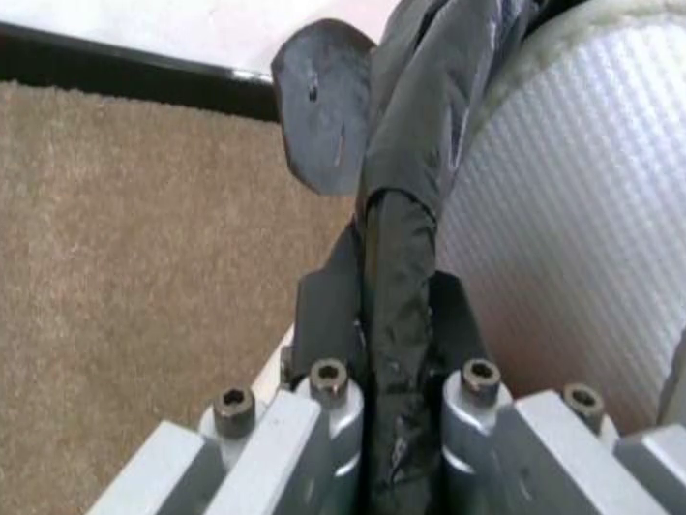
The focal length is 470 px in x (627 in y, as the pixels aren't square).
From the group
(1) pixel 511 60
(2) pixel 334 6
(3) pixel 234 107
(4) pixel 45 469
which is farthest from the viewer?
(3) pixel 234 107

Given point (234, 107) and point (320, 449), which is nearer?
point (320, 449)

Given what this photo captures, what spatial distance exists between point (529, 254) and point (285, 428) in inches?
4.33

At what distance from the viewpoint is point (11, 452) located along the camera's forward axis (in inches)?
14.17

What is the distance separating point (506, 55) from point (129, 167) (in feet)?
1.432

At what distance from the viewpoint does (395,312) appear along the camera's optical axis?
9.8cm

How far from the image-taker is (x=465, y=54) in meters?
0.123

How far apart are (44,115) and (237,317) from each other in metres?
0.243

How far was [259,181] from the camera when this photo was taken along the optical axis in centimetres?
54.7

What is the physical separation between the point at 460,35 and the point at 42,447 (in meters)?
0.402

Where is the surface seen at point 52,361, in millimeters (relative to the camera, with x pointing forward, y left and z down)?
(393, 249, 67)

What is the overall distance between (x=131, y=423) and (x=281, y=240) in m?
0.213

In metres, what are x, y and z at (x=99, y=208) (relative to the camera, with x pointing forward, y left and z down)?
(0.453, 0.239, -0.036)

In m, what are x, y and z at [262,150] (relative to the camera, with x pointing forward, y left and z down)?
(0.562, 0.096, -0.096)

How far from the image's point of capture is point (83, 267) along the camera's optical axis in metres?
0.429

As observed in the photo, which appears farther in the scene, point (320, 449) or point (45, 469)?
point (45, 469)

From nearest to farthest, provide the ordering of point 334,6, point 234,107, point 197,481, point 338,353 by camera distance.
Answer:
point 197,481, point 338,353, point 334,6, point 234,107

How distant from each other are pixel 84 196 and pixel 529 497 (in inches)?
18.64

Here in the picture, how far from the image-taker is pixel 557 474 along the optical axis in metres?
0.071

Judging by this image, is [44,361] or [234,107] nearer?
[44,361]

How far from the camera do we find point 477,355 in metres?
0.097

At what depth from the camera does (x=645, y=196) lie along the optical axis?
141mm

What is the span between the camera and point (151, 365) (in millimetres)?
429
